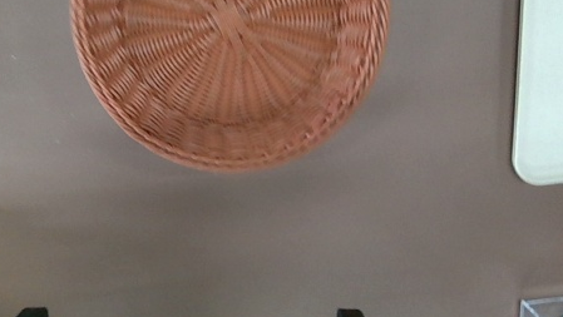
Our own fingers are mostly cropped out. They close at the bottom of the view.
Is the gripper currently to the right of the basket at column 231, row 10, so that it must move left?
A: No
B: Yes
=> A: No
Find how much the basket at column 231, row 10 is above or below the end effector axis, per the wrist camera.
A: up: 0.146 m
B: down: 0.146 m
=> A: up: 0.146 m
